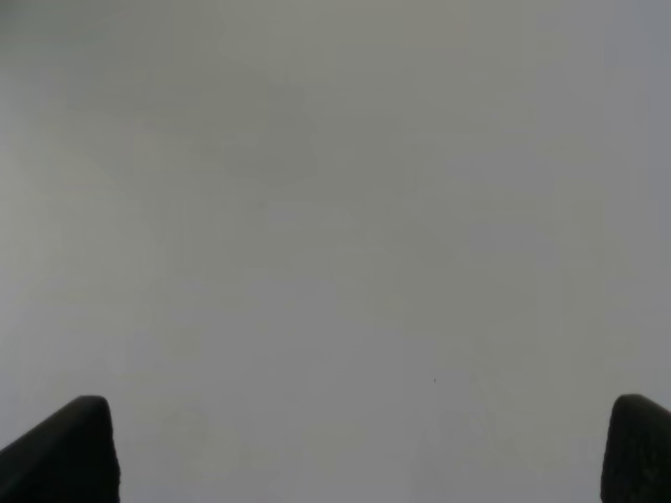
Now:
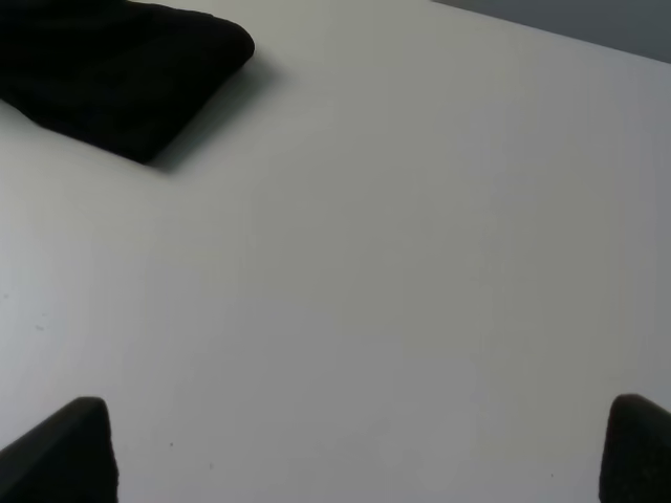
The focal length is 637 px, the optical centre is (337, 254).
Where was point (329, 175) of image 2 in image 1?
[124, 82]
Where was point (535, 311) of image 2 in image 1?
[394, 205]
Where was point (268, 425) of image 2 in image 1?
[122, 416]
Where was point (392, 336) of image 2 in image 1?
[242, 276]
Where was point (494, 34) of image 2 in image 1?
out of view
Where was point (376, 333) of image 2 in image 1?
[223, 277]
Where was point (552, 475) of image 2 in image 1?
[435, 383]
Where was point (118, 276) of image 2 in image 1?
out of view
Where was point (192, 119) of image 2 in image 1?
out of view
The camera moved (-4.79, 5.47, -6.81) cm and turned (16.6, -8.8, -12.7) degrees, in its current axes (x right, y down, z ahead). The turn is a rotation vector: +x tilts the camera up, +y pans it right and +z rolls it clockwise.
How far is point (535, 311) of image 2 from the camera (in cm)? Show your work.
Same point in image 1: (394, 205)
Lens distortion: small
Corrected for the turn = (394, 205) rotated by (-16.6, 8.8, 12.7) degrees = (486, 418)
Shift in y = 418 - 311 = 107 px
Pixels from centre = 418 - 254 = 164 px
Depth = (focal length * move down - pixels from centre * move ahead) / shift = (637 * 5.47 - 164 * (-6.81)) / 107 = (3484.39 - (-1116.84)) / 107 = 4601.23 / 107 = 43.0 cm
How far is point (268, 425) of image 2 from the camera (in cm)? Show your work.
Same point in image 1: (122, 416)
Lens distortion: small
Corrected for the turn = (122, 416) rotated by (-16.6, 8.8, 12.7) degrees = (156, 573)
Shift in y = 573 - 425 = 148 px
Pixels from centre = 573 - 254 = 319 px
Depth = (focal length * move down - pixels from centre * move ahead) / shift = (637 * 5.47 - 319 * (-6.81)) / 148 = (3484.39 - (-2172.39)) / 148 = 5656.78 / 148 = 38.2 cm
